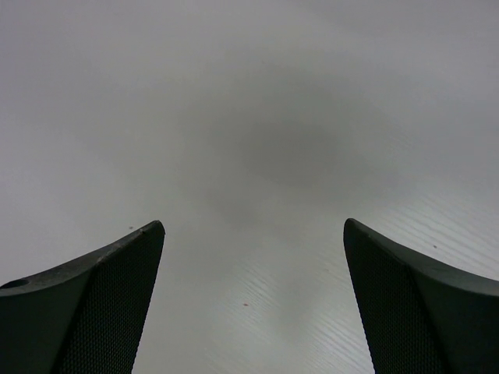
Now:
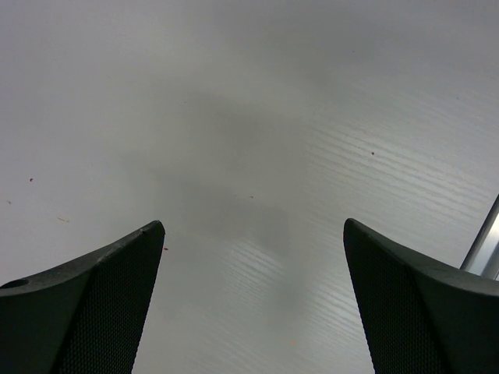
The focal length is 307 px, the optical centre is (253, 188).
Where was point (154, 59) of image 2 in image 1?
[255, 141]
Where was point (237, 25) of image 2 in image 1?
[330, 123]
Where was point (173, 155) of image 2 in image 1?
[263, 225]
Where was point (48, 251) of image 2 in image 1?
hidden
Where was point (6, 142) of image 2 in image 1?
[114, 192]
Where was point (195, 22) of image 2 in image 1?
[294, 116]
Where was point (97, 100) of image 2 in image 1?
[200, 168]
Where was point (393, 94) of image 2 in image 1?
[458, 200]
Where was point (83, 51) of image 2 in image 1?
[193, 124]
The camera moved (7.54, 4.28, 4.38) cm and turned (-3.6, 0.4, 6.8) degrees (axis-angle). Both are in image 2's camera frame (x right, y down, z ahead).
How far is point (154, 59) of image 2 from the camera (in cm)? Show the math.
In image 1: (255, 141)
Lens distortion: small
Corrected for the turn = (255, 141) rotated by (3.6, -0.4, -6.8) degrees = (246, 121)
Shift in x = 246 - 154 = 92 px
Pixels from centre = 246 - 253 = -7 px
Depth = (focal length * move right - pixels from centre * move ahead) / shift = (307 * 7.54 - (-7) * 4.38) / 92 = (2314.78 - (-30.66)) / 92 = 2345.44 / 92 = 25.5 cm
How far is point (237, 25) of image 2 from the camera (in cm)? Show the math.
In image 1: (330, 123)
Lens distortion: small
Corrected for the turn = (330, 123) rotated by (3.6, -0.4, -6.8) degrees = (319, 94)
Shift in x = 319 - 237 = 82 px
Pixels from centre = 319 - 253 = 66 px
Depth = (focal length * move right - pixels from centre * move ahead) / shift = (307 * 7.54 - 66 * 4.38) / 82 = (2314.78 - 289.08) / 82 = 2025.7 / 82 = 24.7 cm
